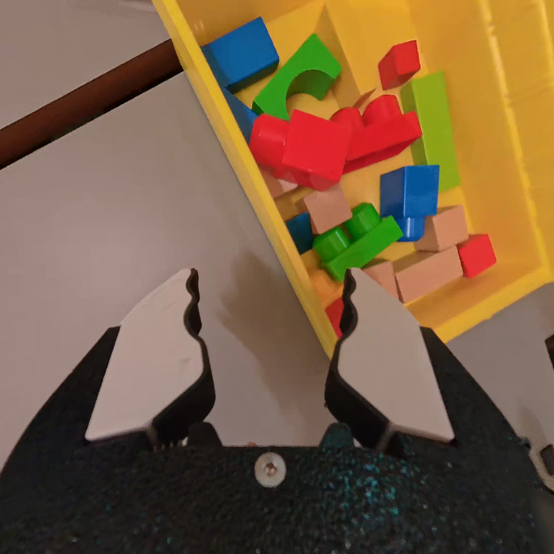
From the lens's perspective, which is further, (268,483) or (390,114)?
(390,114)

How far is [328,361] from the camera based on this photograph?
0.831 ft

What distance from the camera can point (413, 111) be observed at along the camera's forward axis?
0.728 ft

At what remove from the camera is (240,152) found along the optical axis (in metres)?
0.117

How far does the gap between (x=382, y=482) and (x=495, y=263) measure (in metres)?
0.261

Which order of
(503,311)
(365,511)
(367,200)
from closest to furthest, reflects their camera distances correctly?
(365,511)
(367,200)
(503,311)

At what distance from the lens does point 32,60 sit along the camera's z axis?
0.591ft

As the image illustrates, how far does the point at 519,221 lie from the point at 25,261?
390 mm

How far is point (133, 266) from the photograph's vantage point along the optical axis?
0.681ft

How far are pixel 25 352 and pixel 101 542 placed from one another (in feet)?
0.771

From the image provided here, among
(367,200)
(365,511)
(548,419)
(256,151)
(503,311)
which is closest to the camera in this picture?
(365,511)

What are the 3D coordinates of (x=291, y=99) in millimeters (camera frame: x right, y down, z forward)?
(11, -139, 213)

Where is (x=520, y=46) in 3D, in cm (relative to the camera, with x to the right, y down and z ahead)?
(15.5, -14.6, 17.8)

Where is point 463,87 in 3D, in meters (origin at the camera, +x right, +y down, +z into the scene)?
(0.145, -0.147, 0.214)

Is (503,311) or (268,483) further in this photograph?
(503,311)

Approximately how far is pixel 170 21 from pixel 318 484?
170mm

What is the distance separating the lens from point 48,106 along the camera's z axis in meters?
0.185

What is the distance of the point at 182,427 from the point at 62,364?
0.207 meters

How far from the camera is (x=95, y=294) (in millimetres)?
204

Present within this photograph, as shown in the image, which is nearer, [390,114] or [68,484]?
[68,484]

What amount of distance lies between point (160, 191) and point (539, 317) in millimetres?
524

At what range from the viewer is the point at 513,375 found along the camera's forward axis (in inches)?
11.93

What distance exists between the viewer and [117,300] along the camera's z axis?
0.208 metres
